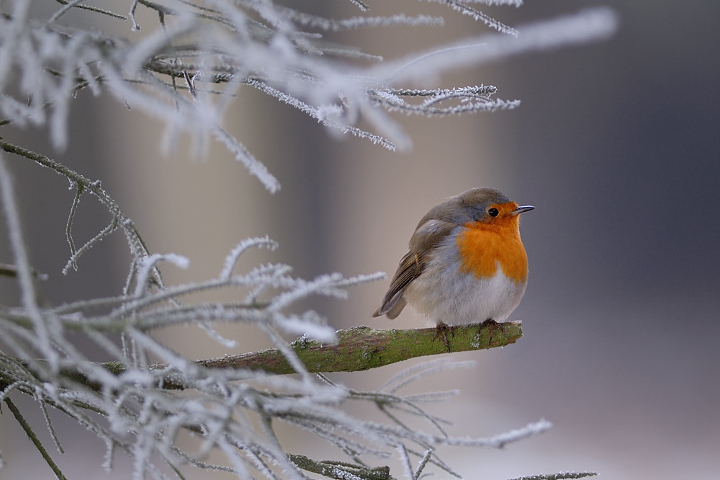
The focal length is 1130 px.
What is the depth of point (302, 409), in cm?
46.5
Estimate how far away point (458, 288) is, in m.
0.761
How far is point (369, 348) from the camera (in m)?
0.628
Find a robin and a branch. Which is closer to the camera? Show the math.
Robin: at (463, 263), depth: about 77.3 cm
Branch: at (374, 347), depth: about 62.9 cm
Compare the depths: 62.9 < 77.3
Answer: branch
